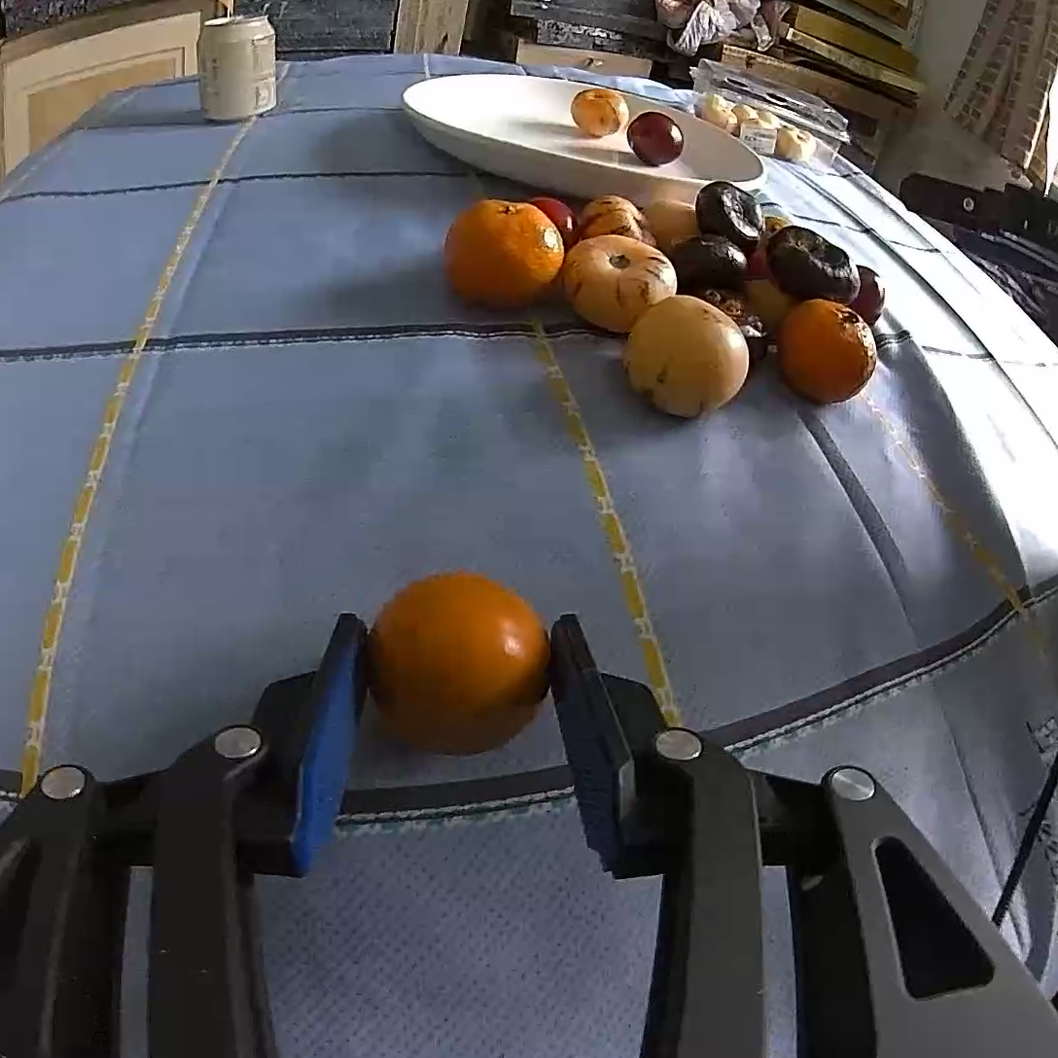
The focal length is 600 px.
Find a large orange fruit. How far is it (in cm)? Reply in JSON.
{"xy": [459, 649], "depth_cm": 10.4}
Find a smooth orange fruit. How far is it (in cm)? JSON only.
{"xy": [827, 350], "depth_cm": 20.5}
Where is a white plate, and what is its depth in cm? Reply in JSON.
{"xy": [508, 126], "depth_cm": 39.7}
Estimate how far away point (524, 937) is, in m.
0.097
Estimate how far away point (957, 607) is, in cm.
15.7
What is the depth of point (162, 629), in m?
0.135
